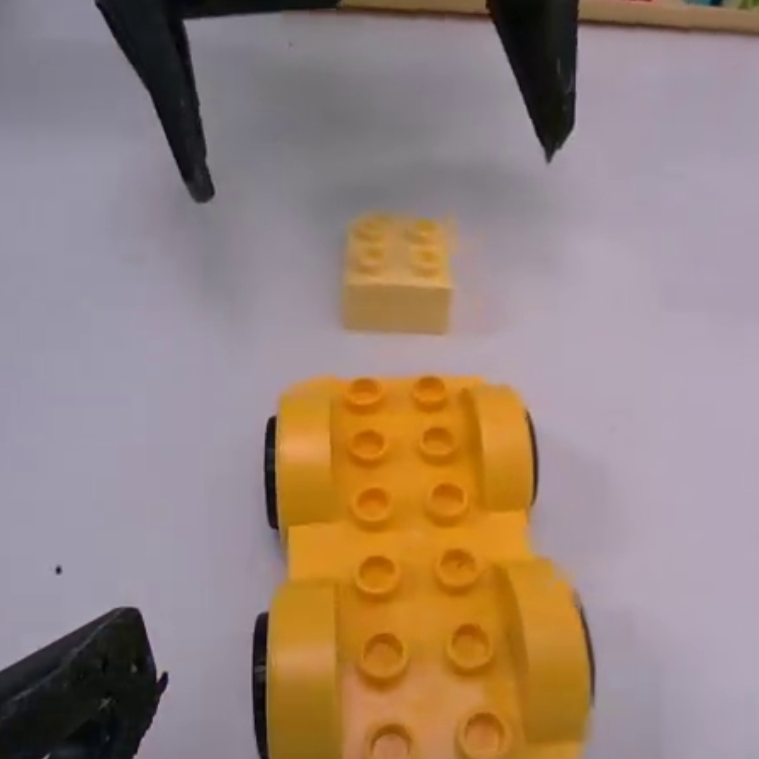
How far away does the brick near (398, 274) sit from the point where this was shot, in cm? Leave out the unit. 20.0
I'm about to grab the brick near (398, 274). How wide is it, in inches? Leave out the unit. 1.3
